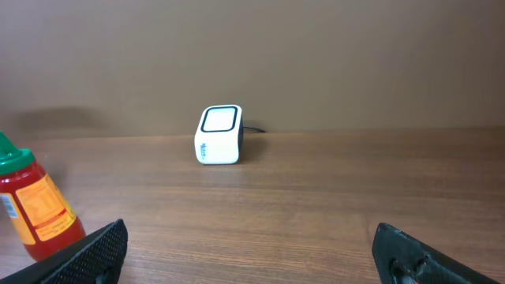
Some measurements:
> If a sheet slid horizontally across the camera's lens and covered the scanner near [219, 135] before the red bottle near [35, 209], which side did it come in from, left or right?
Right.
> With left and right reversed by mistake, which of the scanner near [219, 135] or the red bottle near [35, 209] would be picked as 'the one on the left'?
The scanner.
